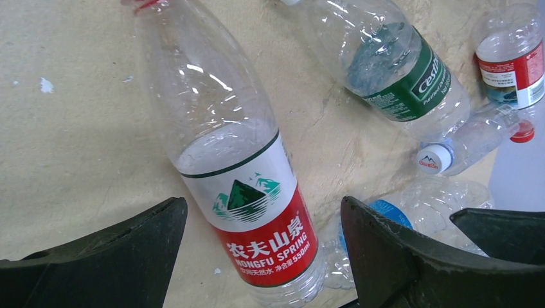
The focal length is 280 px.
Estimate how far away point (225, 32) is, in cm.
17.8
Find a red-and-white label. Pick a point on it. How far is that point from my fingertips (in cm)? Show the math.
Where the fingertips would meet: pixel (262, 201), depth ≈ 14.8 cm
Red-and-white label: pixel (247, 196), depth ≈ 14.3 cm
Ahead = object depth - fingertip depth = 14.3 - 14.8 = -0.5 cm
Right of the fingertips ≈ -0.8 cm
Down from the fingertips ≈ -0.4 cm
Straight-line distance = √(ahead² + right² + down²) = √((-0.5)² + (-0.8)² + (-0.4)²) = 1.0 cm
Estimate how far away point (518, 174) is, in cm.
49.9
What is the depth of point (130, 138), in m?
0.16
